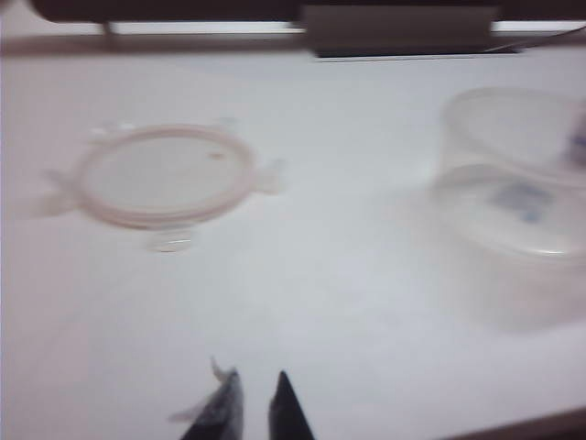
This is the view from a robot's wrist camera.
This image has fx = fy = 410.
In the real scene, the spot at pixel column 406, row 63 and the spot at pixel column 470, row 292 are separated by 468 millimetres, point to point.
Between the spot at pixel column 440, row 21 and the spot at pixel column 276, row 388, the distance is 730 millimetres.
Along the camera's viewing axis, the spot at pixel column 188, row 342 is 241 millimetres out.
